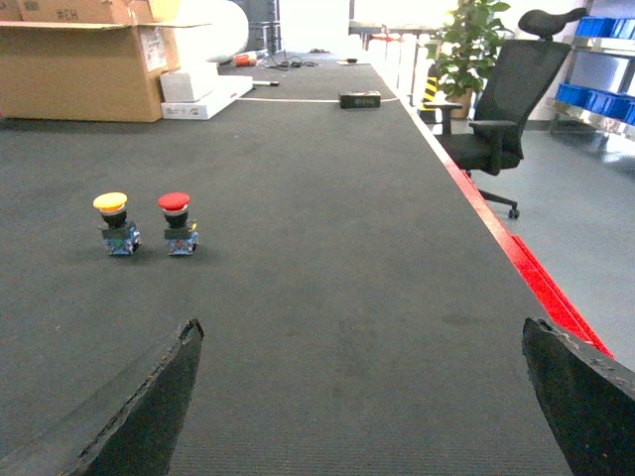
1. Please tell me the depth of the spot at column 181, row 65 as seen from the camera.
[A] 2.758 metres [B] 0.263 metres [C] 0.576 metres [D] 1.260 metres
D
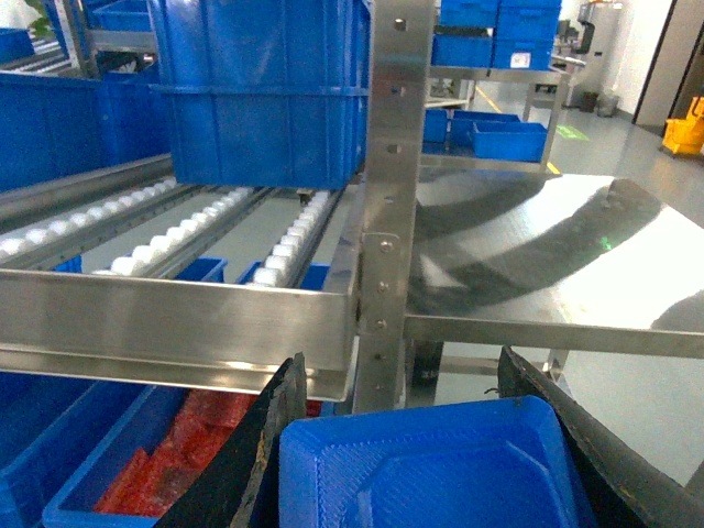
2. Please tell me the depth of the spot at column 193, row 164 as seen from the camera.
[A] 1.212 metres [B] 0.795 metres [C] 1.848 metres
B
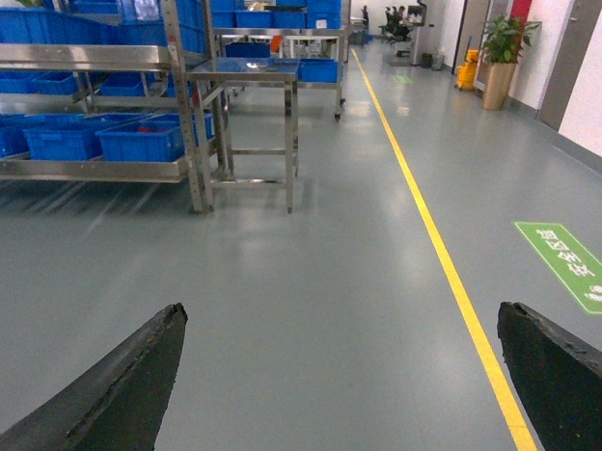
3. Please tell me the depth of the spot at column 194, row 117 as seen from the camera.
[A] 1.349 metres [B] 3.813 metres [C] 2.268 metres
C
